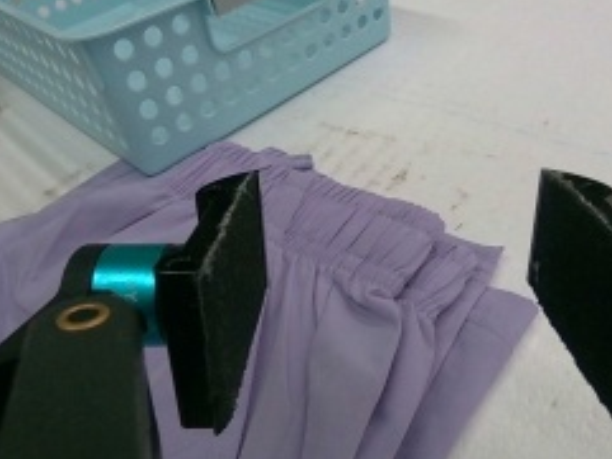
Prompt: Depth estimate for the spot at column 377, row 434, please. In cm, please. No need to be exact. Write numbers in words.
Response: sixteen centimetres

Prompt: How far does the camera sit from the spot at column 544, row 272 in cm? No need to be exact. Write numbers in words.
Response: ten centimetres

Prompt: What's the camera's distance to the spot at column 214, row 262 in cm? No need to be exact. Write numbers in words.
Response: eight centimetres

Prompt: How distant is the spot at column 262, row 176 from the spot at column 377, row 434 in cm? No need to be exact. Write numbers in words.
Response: twelve centimetres

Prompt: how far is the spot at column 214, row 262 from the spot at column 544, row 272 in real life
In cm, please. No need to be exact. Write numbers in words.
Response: six centimetres

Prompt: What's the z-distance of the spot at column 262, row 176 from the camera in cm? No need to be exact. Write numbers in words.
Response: twenty-four centimetres

